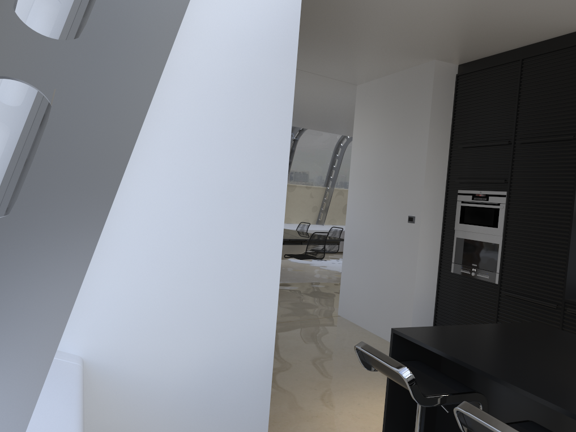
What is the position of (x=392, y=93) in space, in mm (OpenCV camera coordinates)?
(1156, -1356, 5541)

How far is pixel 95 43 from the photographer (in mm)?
799

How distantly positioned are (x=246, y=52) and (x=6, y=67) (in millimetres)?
1954

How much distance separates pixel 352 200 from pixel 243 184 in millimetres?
3740

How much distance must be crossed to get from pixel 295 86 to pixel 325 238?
2672mm

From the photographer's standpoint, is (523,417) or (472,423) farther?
(523,417)

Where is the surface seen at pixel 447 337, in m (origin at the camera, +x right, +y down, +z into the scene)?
(0.77, 0.59, 2.43)

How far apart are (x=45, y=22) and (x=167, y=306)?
4.80 feet

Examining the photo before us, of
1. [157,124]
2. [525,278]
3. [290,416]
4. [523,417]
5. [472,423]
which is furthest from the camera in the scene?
[525,278]

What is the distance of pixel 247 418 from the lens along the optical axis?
2745 millimetres

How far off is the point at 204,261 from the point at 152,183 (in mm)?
477

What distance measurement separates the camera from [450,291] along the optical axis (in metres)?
4.93

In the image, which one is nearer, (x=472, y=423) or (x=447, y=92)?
(x=472, y=423)

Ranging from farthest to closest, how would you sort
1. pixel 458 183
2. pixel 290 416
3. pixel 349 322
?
pixel 349 322
pixel 458 183
pixel 290 416

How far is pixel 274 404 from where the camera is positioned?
3539 mm

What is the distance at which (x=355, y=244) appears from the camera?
610cm

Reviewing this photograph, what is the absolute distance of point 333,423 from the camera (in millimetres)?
3311

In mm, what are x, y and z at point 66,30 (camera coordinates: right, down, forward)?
(-904, -756, 2050)

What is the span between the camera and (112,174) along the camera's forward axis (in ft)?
2.70

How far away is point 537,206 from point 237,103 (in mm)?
2771

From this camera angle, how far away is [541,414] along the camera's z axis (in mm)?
2086

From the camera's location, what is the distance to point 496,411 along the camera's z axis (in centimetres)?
230

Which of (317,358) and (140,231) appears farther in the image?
(317,358)
